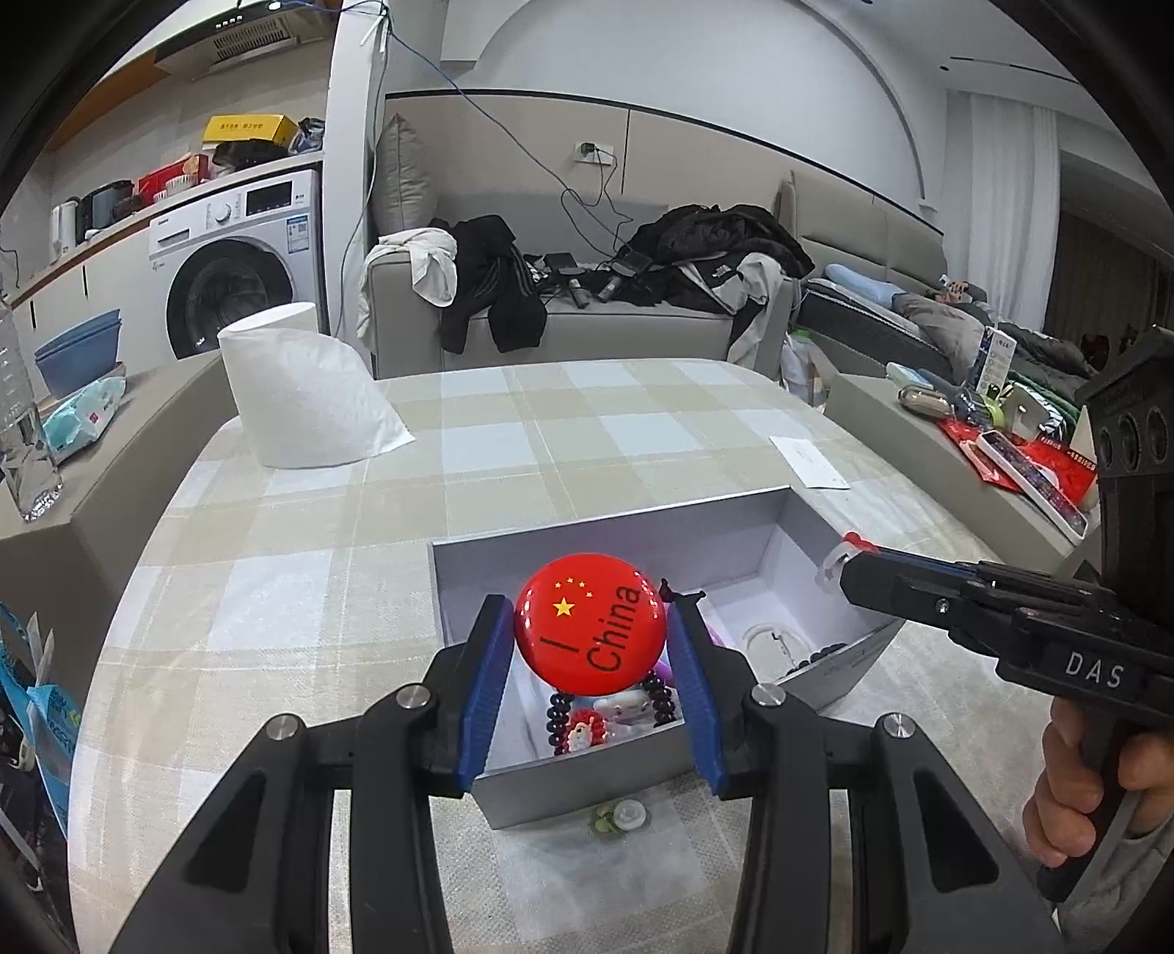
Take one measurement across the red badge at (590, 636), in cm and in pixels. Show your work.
Real size ≈ 3.9 cm
Edge pixels: (590, 554), (590, 696)
Size in pixels = 696 - 554 = 142 px
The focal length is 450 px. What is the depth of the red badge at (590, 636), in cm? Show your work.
Depth = focal length * real size / size in pixels = 450 * 3.9 / 142 = 12.4 cm
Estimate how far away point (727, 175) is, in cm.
165.4
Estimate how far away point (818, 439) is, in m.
0.423
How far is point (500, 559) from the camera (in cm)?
18.4
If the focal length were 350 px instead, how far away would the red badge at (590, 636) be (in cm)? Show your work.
Depth = focal length * real size / size in pixels = 350 * 3.9 / 142 = 9.6 cm
